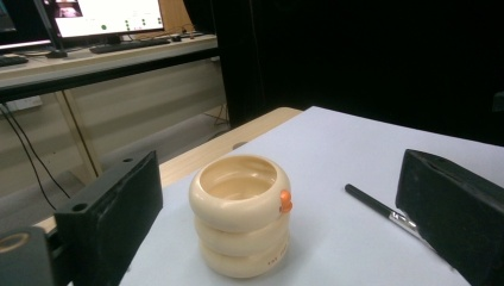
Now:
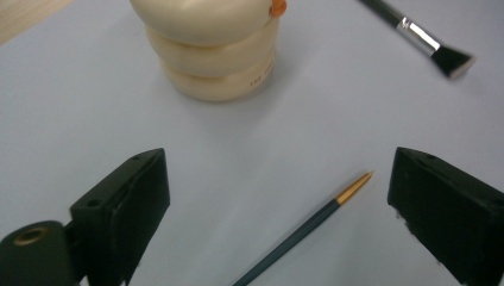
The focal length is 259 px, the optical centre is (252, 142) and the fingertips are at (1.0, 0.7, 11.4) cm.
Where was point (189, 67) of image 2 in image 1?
[221, 247]
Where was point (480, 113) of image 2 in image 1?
out of view
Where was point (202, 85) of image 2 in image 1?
[230, 262]
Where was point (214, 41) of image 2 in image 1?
[241, 228]
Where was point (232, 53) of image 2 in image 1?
[254, 237]
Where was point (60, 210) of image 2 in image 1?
out of view
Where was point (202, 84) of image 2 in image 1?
[230, 261]
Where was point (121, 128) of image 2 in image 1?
out of view
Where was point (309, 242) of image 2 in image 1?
out of view
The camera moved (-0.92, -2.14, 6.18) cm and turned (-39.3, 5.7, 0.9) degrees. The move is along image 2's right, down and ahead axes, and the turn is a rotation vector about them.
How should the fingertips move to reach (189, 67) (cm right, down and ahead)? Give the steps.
Match in image 1: (221, 247)
Lens distortion: small
With the camera's turn undone = (221, 247) rotated by (39.3, -5.7, -0.9) degrees = (195, 62)
Shift in x = 195 - 189 = 6 px, too small to triangulate
Depth ~ 18.3 cm
Right of the camera = (x - centre x) * depth / focal length = (189 - 252) * 18.3 / 259 = -4.5 cm
Down from the camera = (y - centre y) * depth / focal length = (67 - 142) * 18.3 / 259 = -5.3 cm
Offset = (right, down, depth) - fingertips = (-4.5, -5.3, 18.3) - (1.0, 0.7, 11.4) = (-5.5, -6.0, 6.9) cm
Would the fingertips close on that exact spot? no
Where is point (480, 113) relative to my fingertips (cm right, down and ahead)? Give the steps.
Match in image 1: out of view, so can't triangulate
Depth ~ 22.9 cm
Right of the camera ~ 20.5 cm
Down from the camera ~ -2.6 cm
Offset = (right, down, depth) - fingertips = (20.5, -2.6, 22.9) - (1.0, 0.7, 11.4) = (19.5, -3.3, 11.5) cm
Would the fingertips close on that exact spot? no
